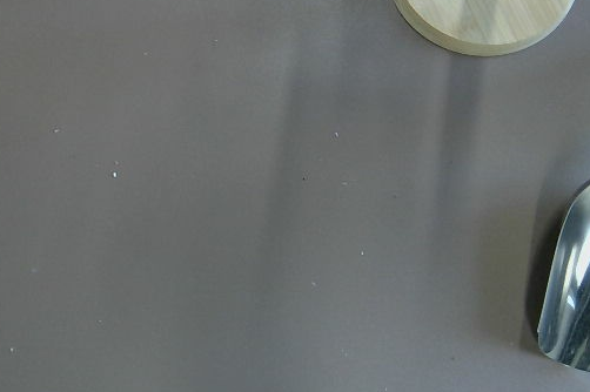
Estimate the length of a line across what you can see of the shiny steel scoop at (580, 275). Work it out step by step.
Actual span ~ 12.2 cm
Edges: (580, 191), (580, 369)
Apparent span = 369 - 191 = 178 px
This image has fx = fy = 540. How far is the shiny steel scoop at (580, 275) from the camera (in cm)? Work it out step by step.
Distance = focal length * actual span / apparent span = 540 * 12.2 / 178 = 37.0 cm
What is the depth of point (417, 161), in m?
0.415
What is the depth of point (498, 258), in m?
0.399
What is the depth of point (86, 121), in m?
0.439
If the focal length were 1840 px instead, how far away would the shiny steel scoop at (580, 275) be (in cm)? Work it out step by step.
Distance = focal length * actual span / apparent span = 1840 * 12.2 / 178 = 126.1 cm
